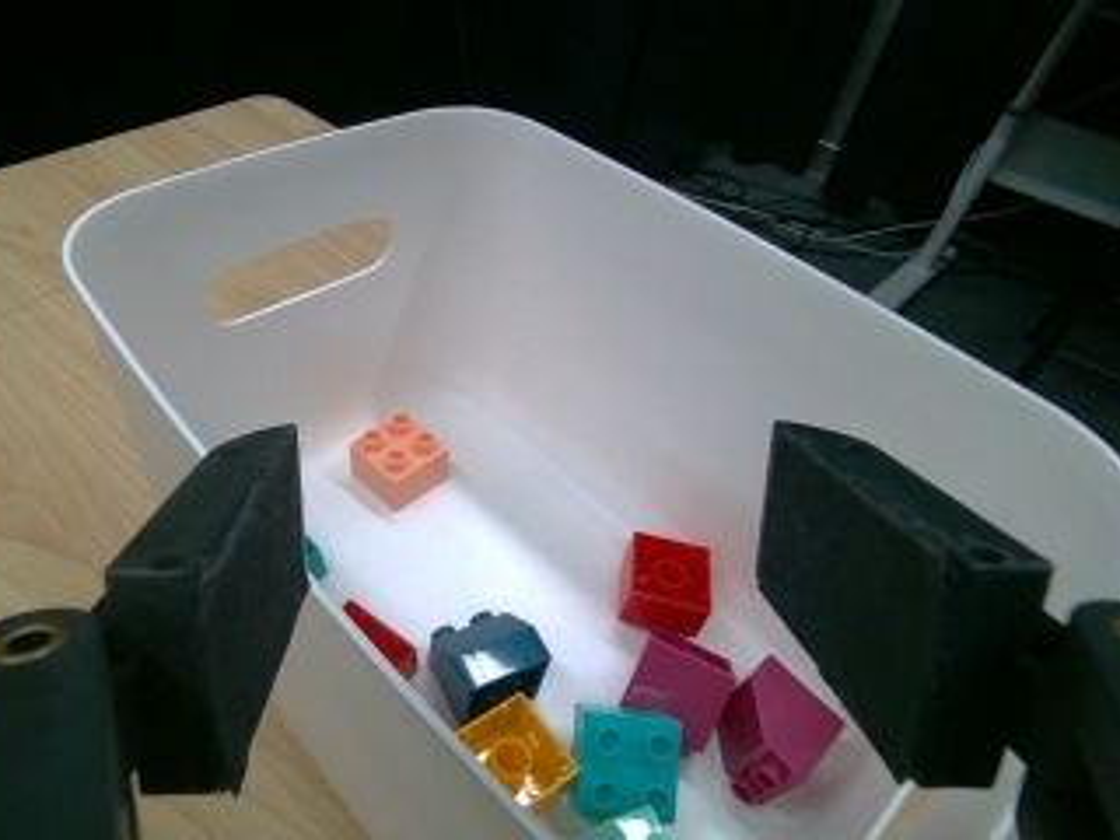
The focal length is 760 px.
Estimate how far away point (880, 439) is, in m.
0.23
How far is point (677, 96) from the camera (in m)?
1.63
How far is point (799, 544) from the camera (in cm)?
9.0
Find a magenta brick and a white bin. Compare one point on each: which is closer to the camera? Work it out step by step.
Magenta brick: at (684, 680), depth ≈ 25.6 cm
White bin: at (600, 337), depth ≈ 30.7 cm
Compare the depths: 25.6 < 30.7
Closer to the camera: magenta brick
